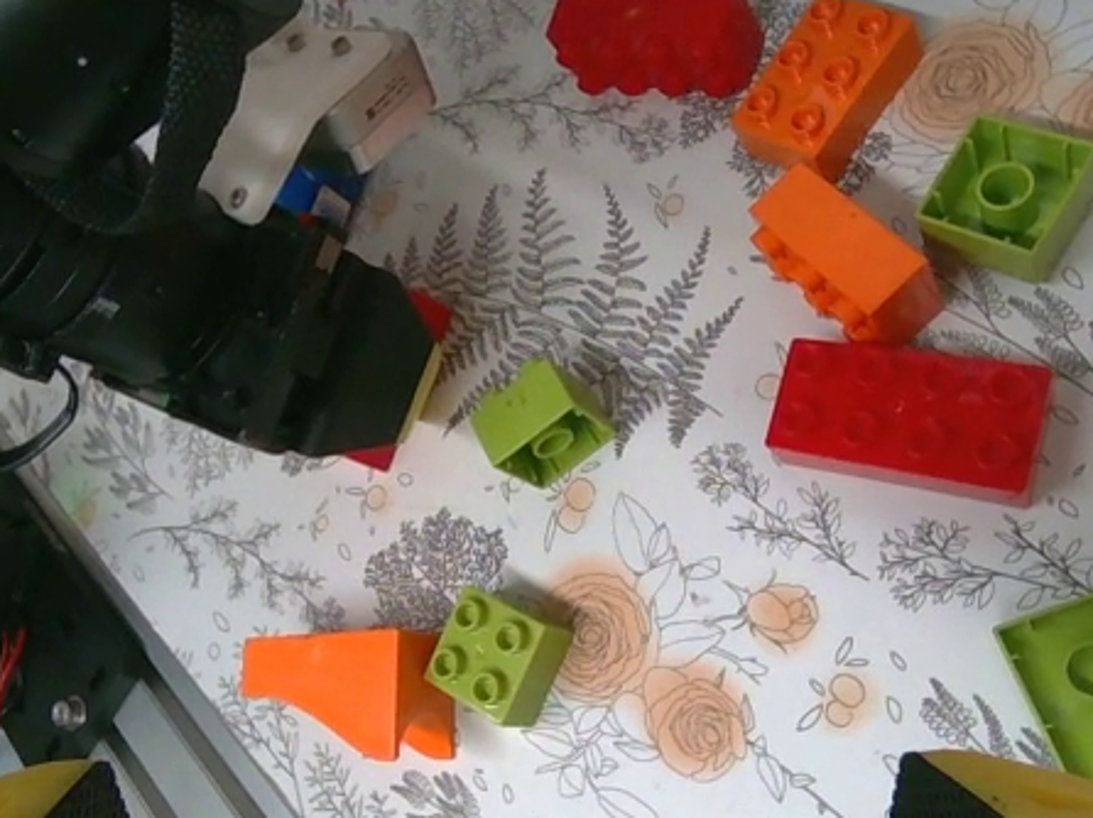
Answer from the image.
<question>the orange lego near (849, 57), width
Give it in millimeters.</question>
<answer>35</answer>
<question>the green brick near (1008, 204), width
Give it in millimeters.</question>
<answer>35</answer>
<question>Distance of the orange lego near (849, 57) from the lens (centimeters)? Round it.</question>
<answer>27</answer>
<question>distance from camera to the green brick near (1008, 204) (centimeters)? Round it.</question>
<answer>25</answer>
